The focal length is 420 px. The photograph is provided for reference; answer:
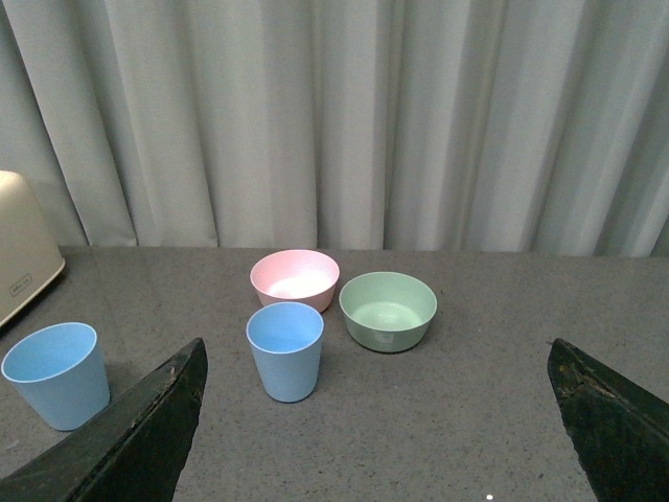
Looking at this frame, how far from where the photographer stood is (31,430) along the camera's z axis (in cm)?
40.4

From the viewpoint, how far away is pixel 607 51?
57.5 cm

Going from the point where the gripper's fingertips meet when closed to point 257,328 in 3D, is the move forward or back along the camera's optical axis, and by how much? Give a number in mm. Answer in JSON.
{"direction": "forward", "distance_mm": 324}

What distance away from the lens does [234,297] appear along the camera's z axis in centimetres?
59.1

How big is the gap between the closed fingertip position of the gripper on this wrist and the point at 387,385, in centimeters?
37.2

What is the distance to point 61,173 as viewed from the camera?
2.150 ft

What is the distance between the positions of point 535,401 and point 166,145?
1.911 feet

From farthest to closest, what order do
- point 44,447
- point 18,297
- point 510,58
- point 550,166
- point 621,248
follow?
point 621,248, point 550,166, point 510,58, point 18,297, point 44,447

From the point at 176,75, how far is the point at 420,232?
1.465ft

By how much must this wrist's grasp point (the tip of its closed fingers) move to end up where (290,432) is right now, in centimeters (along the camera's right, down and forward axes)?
(-5.1, 14.8, 30.0)

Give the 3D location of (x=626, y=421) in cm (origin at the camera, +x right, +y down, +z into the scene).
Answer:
(5.3, 3.0, 7.5)

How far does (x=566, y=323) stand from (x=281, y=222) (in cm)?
44.0

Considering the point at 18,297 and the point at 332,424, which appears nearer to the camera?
the point at 332,424

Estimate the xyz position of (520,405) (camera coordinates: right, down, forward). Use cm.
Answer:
(19.1, 15.4, 42.7)

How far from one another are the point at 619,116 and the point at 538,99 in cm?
12.2

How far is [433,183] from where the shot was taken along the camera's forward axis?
0.664m

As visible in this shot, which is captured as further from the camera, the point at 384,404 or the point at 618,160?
the point at 618,160

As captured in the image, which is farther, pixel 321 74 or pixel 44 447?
pixel 321 74

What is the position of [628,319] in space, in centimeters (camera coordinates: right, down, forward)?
(39.0, 8.4, 54.7)

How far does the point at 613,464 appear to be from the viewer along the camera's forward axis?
7.9 centimetres

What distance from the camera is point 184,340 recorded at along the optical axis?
0.514 metres

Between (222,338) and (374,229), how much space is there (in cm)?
31.2

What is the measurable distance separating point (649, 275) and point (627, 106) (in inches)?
10.24

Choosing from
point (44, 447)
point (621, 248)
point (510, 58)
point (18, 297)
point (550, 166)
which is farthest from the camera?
point (621, 248)

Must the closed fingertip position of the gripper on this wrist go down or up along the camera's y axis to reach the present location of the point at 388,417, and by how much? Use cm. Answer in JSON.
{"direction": "down", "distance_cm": 13.9}

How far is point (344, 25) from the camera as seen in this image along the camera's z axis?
550 mm

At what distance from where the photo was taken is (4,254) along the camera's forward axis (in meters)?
0.524
